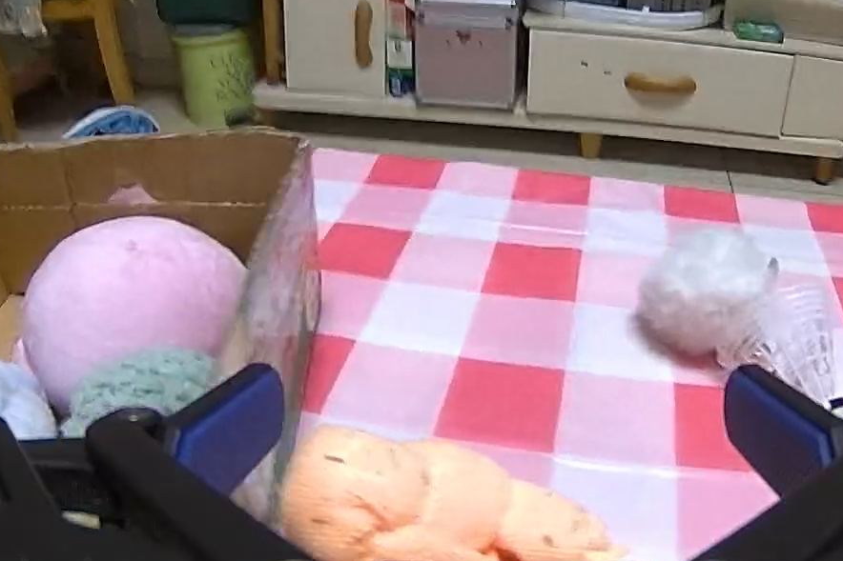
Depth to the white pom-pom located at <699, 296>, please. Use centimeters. 31.6 cm.
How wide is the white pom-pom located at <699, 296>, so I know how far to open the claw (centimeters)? 6.4 cm.
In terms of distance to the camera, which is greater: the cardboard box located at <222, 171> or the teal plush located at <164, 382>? The cardboard box.
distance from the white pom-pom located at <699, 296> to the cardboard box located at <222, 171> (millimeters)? 229 mm.
